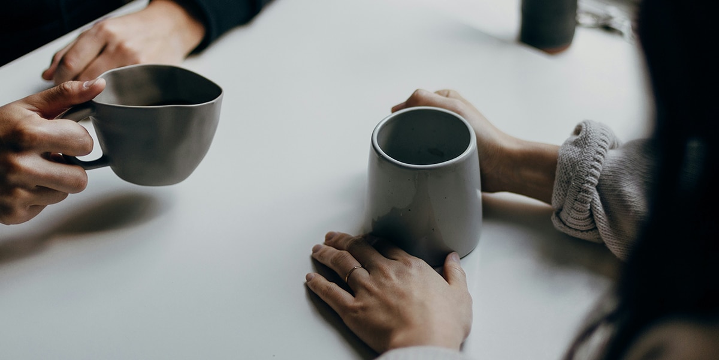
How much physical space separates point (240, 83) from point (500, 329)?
0.49 m

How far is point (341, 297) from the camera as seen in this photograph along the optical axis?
0.44m

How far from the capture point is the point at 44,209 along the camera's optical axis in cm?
54

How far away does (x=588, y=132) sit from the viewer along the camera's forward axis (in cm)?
53

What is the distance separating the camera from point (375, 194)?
0.46 meters

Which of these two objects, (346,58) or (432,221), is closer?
(432,221)

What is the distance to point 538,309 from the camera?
0.45 meters

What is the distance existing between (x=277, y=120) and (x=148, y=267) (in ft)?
0.86

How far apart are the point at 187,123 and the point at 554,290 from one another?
355 mm

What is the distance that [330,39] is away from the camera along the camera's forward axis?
2.75 ft

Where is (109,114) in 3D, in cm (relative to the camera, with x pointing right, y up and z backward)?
(-22, 6, -47)

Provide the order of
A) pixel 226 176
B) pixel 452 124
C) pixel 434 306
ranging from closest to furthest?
pixel 434 306, pixel 452 124, pixel 226 176

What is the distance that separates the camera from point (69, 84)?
49 centimetres

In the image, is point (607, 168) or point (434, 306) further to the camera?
point (607, 168)

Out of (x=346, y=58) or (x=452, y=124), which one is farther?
(x=346, y=58)

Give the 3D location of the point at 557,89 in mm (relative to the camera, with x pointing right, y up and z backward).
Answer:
(272, 124, -742)

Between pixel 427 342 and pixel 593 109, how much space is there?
1.48 feet

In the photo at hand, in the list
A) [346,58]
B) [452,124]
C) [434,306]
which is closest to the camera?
[434,306]

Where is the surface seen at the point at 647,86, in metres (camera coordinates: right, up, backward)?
(0.16, 0.05, -0.29)

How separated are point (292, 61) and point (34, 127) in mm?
389

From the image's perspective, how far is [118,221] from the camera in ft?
1.75

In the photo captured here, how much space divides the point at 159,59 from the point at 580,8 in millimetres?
804

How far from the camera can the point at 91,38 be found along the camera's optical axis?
70cm
